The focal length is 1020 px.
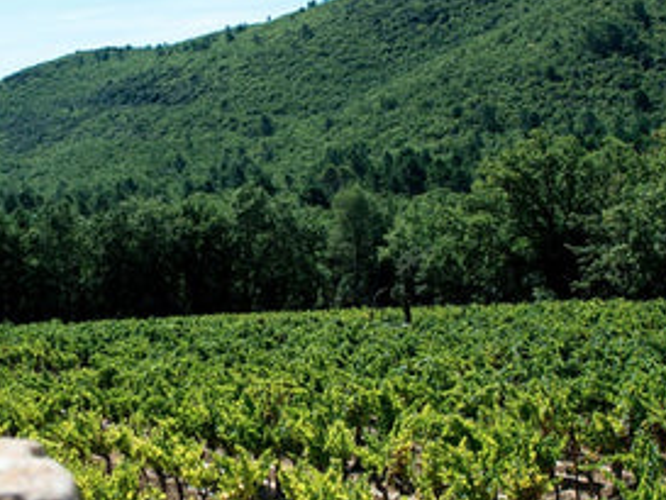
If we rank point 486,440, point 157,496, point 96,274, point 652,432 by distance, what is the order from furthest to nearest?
point 96,274, point 652,432, point 486,440, point 157,496

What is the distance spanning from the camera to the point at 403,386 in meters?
24.6

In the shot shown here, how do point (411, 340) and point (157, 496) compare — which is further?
point (411, 340)

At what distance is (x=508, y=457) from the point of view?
16.3 meters

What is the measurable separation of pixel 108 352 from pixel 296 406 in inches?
780

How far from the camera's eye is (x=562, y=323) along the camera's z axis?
44.2m

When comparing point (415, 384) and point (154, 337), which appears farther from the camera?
point (154, 337)

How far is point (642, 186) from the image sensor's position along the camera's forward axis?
6798 cm

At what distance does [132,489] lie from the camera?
48.8ft

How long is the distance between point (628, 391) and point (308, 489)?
9776 mm

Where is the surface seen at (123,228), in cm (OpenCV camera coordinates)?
(-1581, -163, 7531)

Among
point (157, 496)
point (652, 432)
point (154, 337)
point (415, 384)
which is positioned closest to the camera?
point (157, 496)

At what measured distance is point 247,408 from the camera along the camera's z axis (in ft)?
73.7

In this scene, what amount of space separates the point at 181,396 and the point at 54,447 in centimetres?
793

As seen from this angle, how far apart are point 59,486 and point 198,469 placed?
46.6 feet

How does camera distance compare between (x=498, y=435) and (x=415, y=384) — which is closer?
(x=498, y=435)

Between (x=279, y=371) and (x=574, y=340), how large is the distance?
46.3 feet

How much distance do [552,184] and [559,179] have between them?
23.2 inches

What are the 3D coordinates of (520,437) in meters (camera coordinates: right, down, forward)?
(3.01, 3.05, 17.08)

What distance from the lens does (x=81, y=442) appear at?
63.4 ft

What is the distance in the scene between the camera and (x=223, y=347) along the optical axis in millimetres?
40620

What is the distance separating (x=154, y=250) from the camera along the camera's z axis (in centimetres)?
7544

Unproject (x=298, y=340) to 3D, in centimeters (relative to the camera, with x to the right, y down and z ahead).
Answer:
(-149, 379, 4291)
